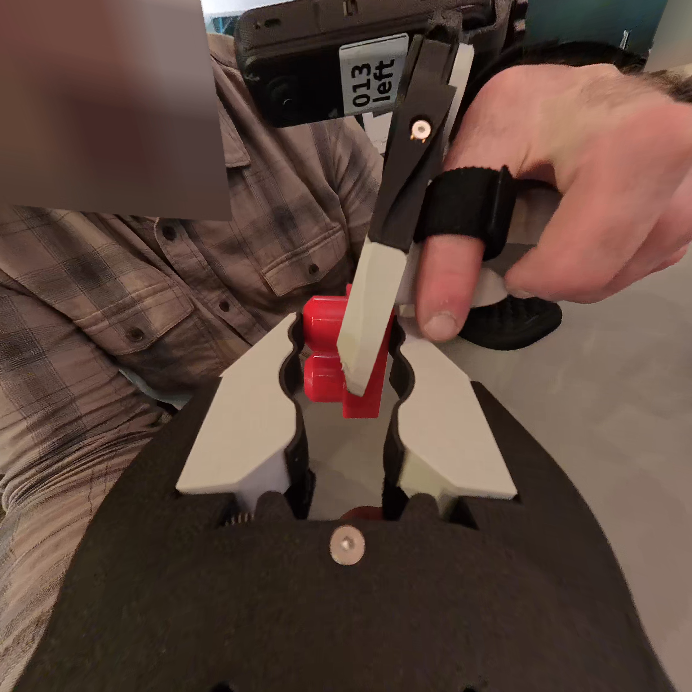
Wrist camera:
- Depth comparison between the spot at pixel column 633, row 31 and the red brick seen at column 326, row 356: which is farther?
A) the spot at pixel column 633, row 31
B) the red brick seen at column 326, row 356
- A
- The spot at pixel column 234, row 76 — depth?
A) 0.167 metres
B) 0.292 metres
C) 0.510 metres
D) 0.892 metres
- B
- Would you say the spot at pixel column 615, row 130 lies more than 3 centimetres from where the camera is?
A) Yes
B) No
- A
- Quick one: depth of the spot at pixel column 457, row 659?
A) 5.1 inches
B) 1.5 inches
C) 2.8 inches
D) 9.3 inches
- B
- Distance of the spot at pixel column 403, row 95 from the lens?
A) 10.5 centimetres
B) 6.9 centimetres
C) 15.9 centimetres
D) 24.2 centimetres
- A
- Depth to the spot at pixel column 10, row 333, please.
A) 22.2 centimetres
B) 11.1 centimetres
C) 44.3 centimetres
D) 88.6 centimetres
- A
